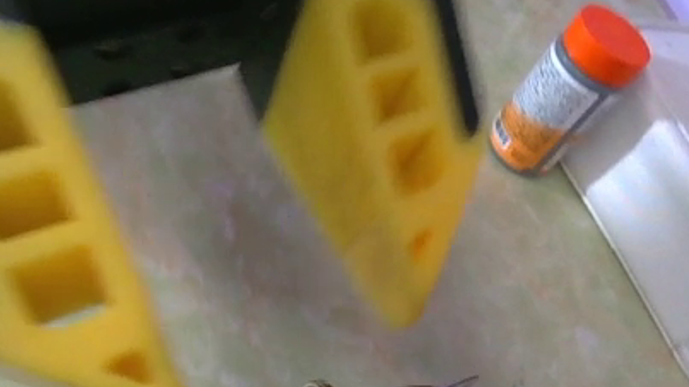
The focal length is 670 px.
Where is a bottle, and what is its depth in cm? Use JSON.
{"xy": [599, 55], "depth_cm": 38.0}
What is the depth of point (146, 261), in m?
0.311
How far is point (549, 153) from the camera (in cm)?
44.0
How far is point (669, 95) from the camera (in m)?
0.418
